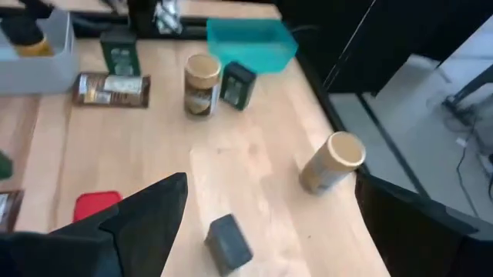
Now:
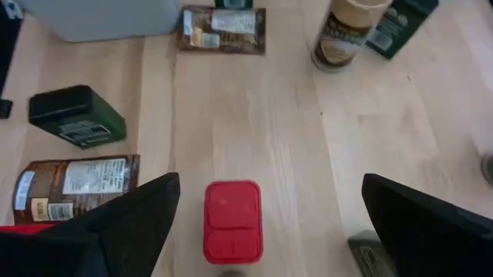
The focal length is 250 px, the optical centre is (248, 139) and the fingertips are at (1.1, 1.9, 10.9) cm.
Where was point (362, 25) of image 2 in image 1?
[205, 88]
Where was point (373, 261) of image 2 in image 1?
[217, 240]
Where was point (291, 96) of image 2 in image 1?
[167, 138]
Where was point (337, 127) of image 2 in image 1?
[202, 158]
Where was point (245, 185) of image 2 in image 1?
[109, 193]
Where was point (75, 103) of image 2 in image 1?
out of view
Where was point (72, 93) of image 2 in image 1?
out of view
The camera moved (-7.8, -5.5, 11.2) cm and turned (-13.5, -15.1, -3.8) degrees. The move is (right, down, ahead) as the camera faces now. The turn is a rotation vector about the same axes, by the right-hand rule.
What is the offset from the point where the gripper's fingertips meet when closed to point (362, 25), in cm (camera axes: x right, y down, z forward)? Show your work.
Same point in image 1: (205, 88)
Lens distortion: small
Corrected for the turn = (205, 88) rotated by (13.5, 15.1, 3.8) degrees = (277, 22)
Parallax in x = 277 - 362 = -85 px
Pixels from centre = 277 - 248 = 29 px
Depth = (focal length * move right - pixels from centre * move ahead) / parallax = (250 * (-7.8) - 29 * 11.2) / (-85) = (-1950 - 324.8) / (-85) = -2274.8 / (-85) = 26.8 cm
Right of the camera: about 12.4 cm
Down from the camera: about -12.3 cm
Offset = (right, down, depth) - fingertips = (12.4, -12.3, 26.8) - (1.1, 1.9, 10.9) = (11.3, -14.2, 15.9) cm
Between the fingers? no
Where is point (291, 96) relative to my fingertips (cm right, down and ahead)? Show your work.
Same point in image 1: (167, 138)
Lens distortion: small
Corrected for the turn = (167, 138) rotated by (13.5, 15.1, 3.8) degrees = (237, 76)
Parallax in x = 237 - 291 = -54 px
Pixels from centre = 237 - 248 = -11 px
Depth = (focal length * move right - pixels from centre * move ahead) / parallax = (250 * (-7.8) - (-11) * 11.2) / (-54) = (-1950 - (-123.2)) / (-54) = -1826.8 / (-54) = 33.8 cm
Right of the camera = (x - centre x) * depth / focal length = (291 - 248) * 33.8 / 250 = 5.8 cm
Down from the camera = (y - centre y) * depth / focal length = (96 - 139) * 33.8 / 250 = -5.8 cm
Offset = (right, down, depth) - fingertips = (5.8, -5.8, 33.8) - (1.1, 1.9, 10.9) = (4.7, -7.7, 22.9) cm
Between the fingers? no
